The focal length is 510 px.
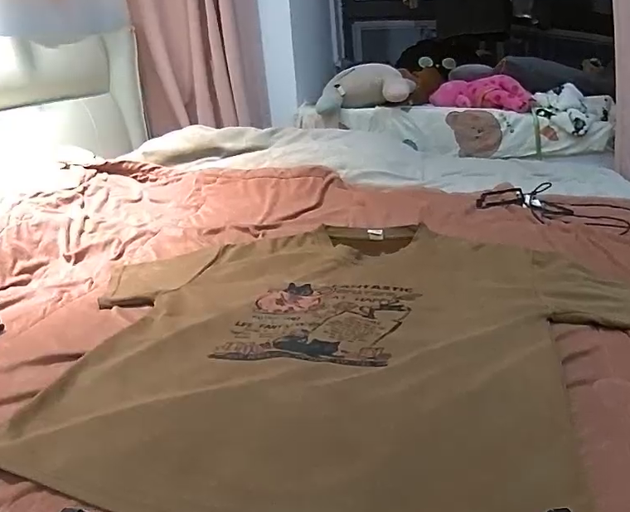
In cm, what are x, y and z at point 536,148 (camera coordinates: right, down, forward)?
(80.3, -41.9, 178.8)

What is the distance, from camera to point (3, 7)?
1.303 metres

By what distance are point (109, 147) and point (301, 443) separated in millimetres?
1849

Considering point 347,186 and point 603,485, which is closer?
point 603,485

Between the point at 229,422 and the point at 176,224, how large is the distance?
79.3 cm

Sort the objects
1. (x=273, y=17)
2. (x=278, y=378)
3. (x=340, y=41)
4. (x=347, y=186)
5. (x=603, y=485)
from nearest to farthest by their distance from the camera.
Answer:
(x=603, y=485)
(x=278, y=378)
(x=347, y=186)
(x=273, y=17)
(x=340, y=41)

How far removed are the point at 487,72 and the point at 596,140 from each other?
541mm

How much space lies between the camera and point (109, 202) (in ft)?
3.696

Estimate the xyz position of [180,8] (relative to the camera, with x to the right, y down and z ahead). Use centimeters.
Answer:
(-50.4, -97.2, 182.2)

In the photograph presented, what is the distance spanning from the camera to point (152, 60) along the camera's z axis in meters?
1.937

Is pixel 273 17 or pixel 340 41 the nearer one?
pixel 273 17

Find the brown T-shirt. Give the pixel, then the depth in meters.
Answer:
(322,420), 0.330 meters

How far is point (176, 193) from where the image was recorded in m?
1.248

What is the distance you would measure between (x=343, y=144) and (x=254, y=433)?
119.6 cm

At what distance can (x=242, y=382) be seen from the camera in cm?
38.0

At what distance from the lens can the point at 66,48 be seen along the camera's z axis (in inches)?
63.68

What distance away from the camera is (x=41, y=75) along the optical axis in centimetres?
149.6

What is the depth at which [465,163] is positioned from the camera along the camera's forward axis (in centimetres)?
169.2
